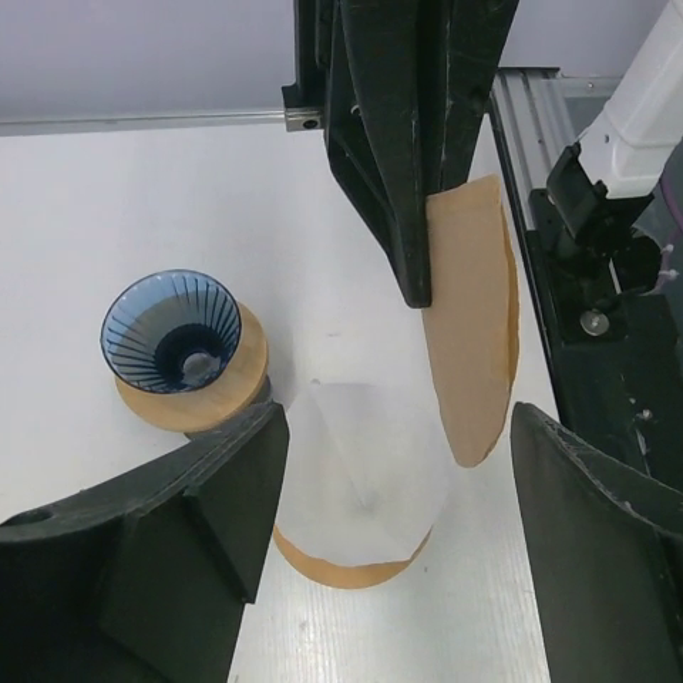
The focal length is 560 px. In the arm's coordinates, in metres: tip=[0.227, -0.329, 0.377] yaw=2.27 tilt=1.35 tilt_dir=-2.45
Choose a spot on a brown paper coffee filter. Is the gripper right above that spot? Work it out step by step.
Brown paper coffee filter: at (471, 316)
Spot straight below the gripper: (395, 518)
Error right in the image: about 0.022 m
Error up in the image: about 0.036 m
Image right, in the arm's axes = (cos(yaw), sin(yaw)) = (cos(2.27), sin(2.27)) = (-0.644, 0.765)
Image up, in the arm's axes = (-sin(yaw), cos(yaw)) = (-0.765, -0.644)
Move = error right * image right + error up * image up = 0.022 * (-0.644, 0.765) + 0.036 * (-0.765, -0.644) = (-0.042, -0.006) m
Goal = tip + move = (0.227, -0.329) + (-0.042, -0.006) = (0.185, -0.335) m
Distance to move = sqrt((-0.042)^2 + (-0.006)^2) = 0.042 m
Lined up (within 0.02 m)? 0.042 >= 0.02, so no
